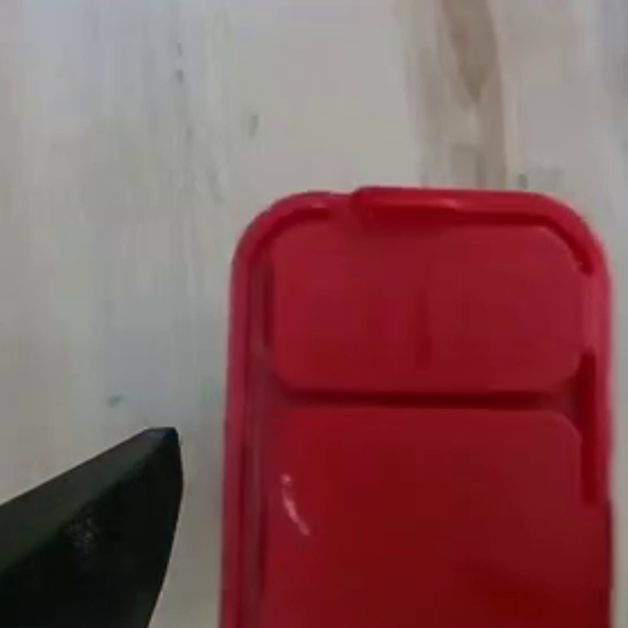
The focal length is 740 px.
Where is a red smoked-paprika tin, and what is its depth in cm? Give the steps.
Location: (421, 459)
Edges: (227, 459), (608, 465)
Span in the image = sqrt((608 - 227)^2 + (465 - 459)^2) = 381 px
True span ≈ 4.6 cm
Distance = focal length * true span / span in the image = 740 * 4.6 / 381 = 8.9 cm
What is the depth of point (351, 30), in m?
0.18
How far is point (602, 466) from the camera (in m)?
0.09
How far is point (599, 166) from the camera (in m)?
0.17
